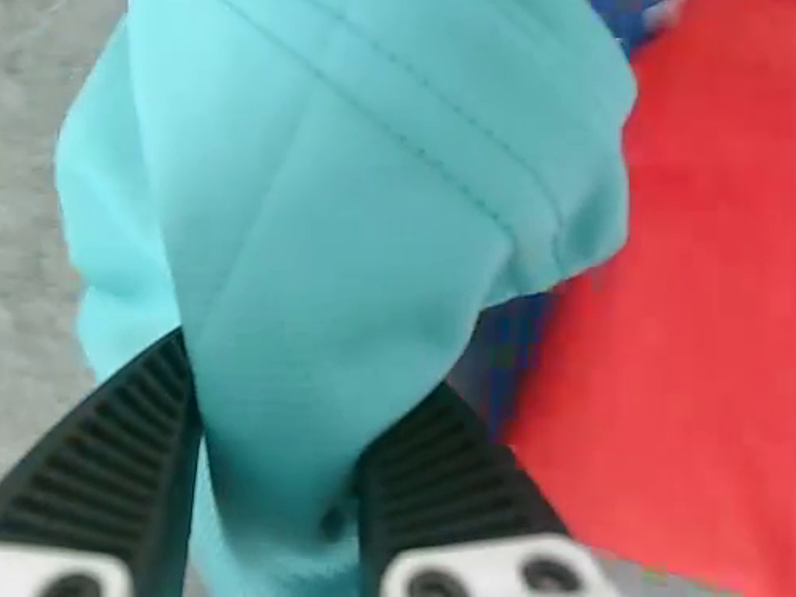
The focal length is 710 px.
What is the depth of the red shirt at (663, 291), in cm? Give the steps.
Actual span ≈ 16.3 cm
Opposite edges: (663, 29), (663, 567)
Apparent span = 567 - 29 = 538 px
Distance from the camera = focal length × actual span / apparent span = 710 × 16.3 / 538 = 21.5 cm
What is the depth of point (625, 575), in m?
0.26
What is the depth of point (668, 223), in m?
0.21
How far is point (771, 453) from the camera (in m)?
0.21
